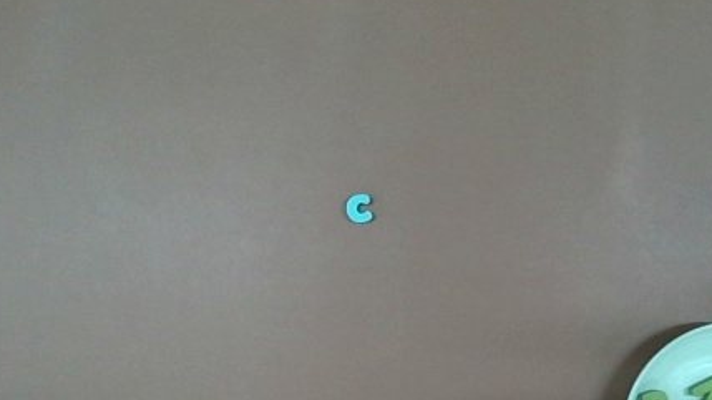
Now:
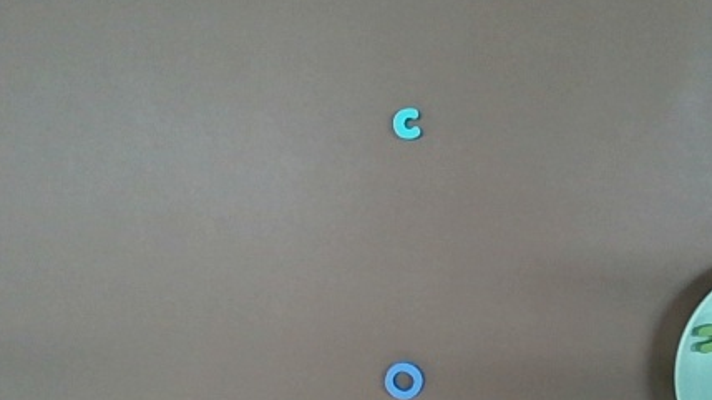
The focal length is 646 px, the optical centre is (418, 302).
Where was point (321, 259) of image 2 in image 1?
[279, 337]
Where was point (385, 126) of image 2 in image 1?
[339, 211]
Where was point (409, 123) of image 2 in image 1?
[361, 208]
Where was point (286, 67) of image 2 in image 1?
[245, 158]
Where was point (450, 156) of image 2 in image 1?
[401, 238]
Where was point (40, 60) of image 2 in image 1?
[10, 154]
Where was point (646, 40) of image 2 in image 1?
[578, 129]
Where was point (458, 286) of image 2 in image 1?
[412, 360]
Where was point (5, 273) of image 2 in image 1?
out of view
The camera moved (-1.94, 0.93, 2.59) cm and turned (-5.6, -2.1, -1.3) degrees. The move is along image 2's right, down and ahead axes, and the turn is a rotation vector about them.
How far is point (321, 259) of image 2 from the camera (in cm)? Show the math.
Same point in image 1: (279, 337)
Lens distortion: small
With the camera's turn undone = (279, 337) rotated by (5.6, 2.1, 1.3) degrees = (304, 271)
Parallax in x = 304 - 321 = -17 px
Pixels from centre = 304 - 418 = -114 px
Depth = (focal length · move right - pixels from centre · move ahead) / parallax = (646 · (-1.94) - (-114) · 2.59) / (-17) = (-1253.24 - (-295.26)) / (-17) = -957.98 / (-17) = 56.4 cm
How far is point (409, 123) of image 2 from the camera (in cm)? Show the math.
Same point in image 1: (361, 208)
Lens distortion: small
With the camera's turn undone = (361, 208) rotated by (5.6, 2.1, 1.3) degrees = (387, 142)
Parallax in x = 387 - 409 = -22 px
Pixels from centre = 387 - 418 = -31 px
Depth = (focal length · move right - pixels from centre · move ahead) / parallax = (646 · (-1.94) - (-31) · 2.59) / (-22) = (-1253.24 - (-80.29)) / (-22) = -1172.95 / (-22) = 53.3 cm
